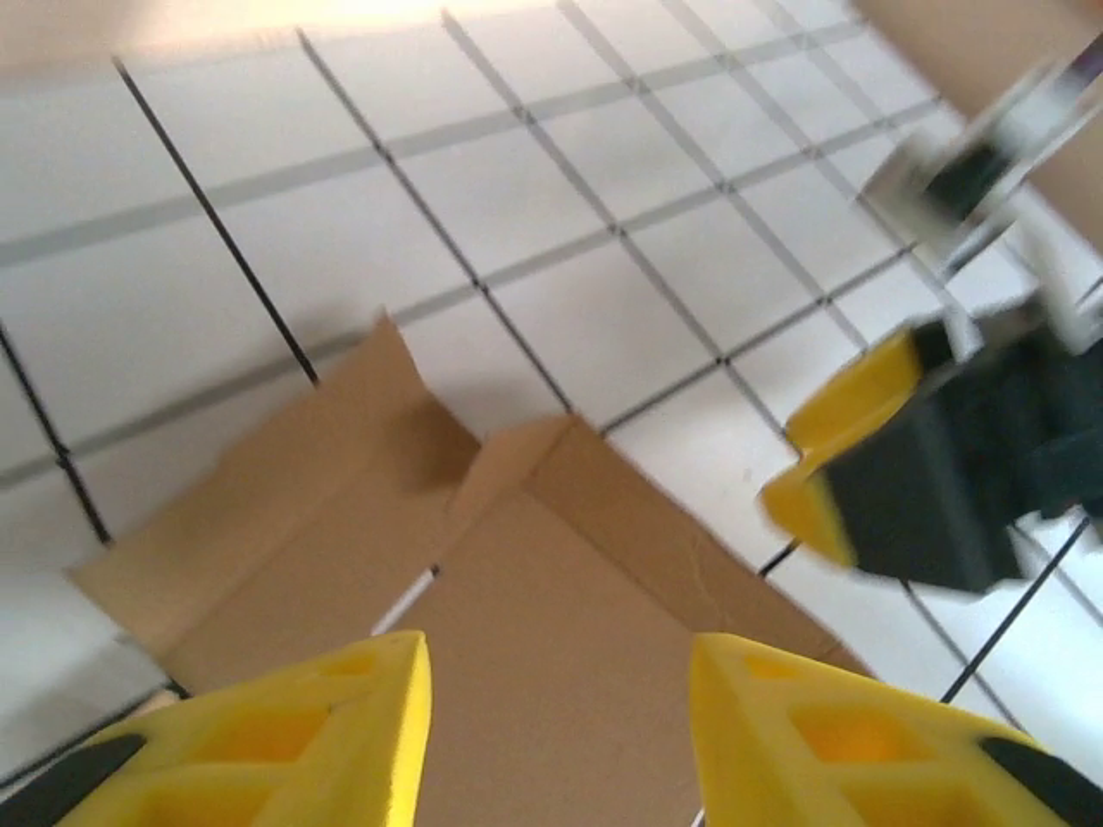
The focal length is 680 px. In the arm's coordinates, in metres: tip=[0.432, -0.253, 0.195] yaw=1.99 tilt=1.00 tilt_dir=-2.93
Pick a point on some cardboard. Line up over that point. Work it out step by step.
Cardboard: pixel (564, 603)
Spot straight below the gripper: (397, 743)
Gap right in the image ≈ 0.066 m
Gap up in the image ≈ 0.057 m
Image right, in the arm's axes = (cos(yaw), sin(yaw)) = (cos(1.99), sin(1.99)) = (-0.407, 0.913)
Image up, in the arm's axes = (-sin(yaw), cos(yaw)) = (-0.913, -0.407)
Move = gap right × image right + gap up × image up = 0.066 × (-0.407, 0.913) + 0.057 × (-0.913, -0.407) = (-0.079, 0.037) m
New position = tip + move = (0.432, -0.253) + (-0.079, 0.037) = (0.353, -0.216) m
Distance to move = √((-0.079)² + 0.037²) = 0.087 m
Already lined up (within 0.02 m)? 0.087 ≥ 0.02, so no
